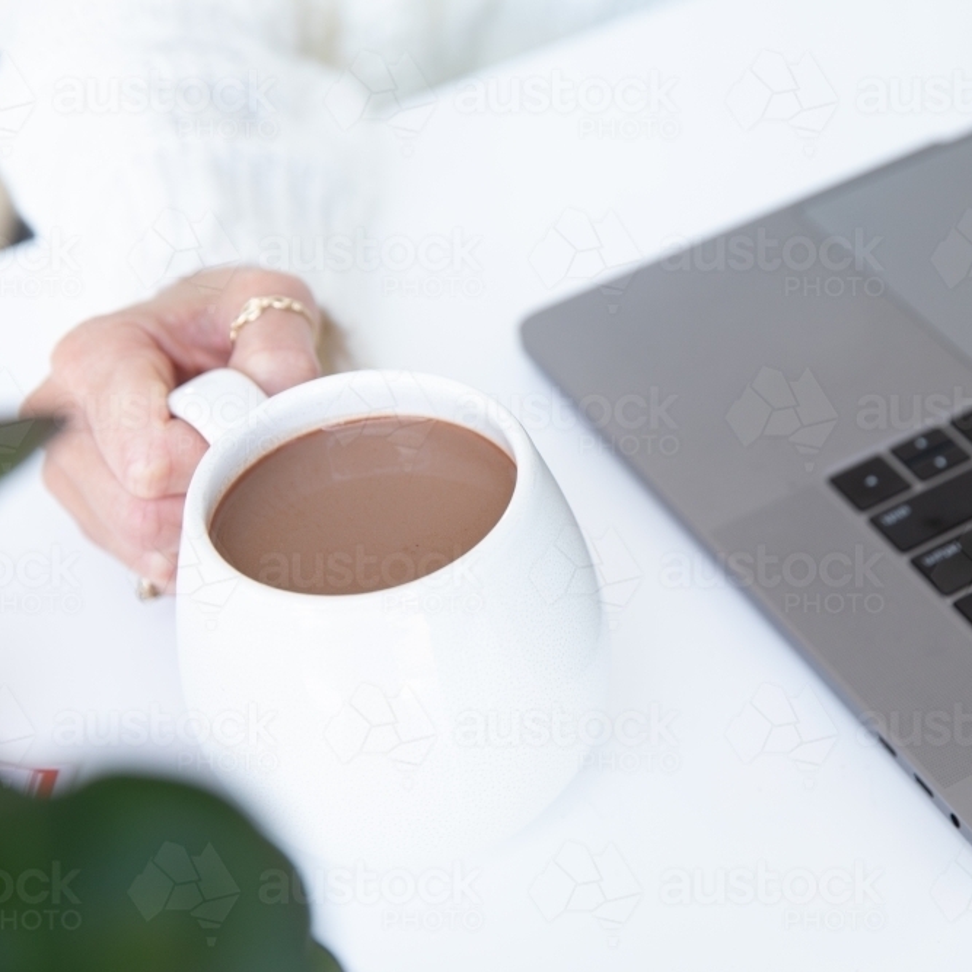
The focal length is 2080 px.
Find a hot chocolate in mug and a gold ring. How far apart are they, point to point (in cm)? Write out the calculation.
Hot chocolate in mug: at (391, 657), depth ≈ 46.3 cm
Gold ring: at (270, 305), depth ≈ 61.2 cm
Difference in the image plane ≈ 10.7 cm
Depth difference = 61.2 - 46.3 = 14.9 cm
Distance = sqrt(difference in the image plane^2 + depth difference^2) = sqrt(10.7^2 + 14.9^2) = 18.3 cm
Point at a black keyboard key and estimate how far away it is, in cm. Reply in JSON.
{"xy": [949, 504], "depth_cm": 57.5}
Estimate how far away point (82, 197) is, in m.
0.719
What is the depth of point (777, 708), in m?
0.559
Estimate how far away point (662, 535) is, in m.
0.604
